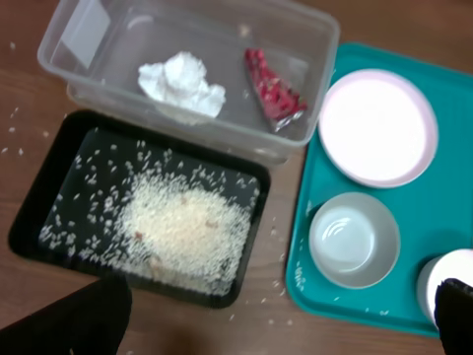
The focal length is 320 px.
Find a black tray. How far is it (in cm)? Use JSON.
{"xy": [90, 132], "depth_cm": 42.6}
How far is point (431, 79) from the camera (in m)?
0.532
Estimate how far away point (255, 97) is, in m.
0.471
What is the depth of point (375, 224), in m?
0.446
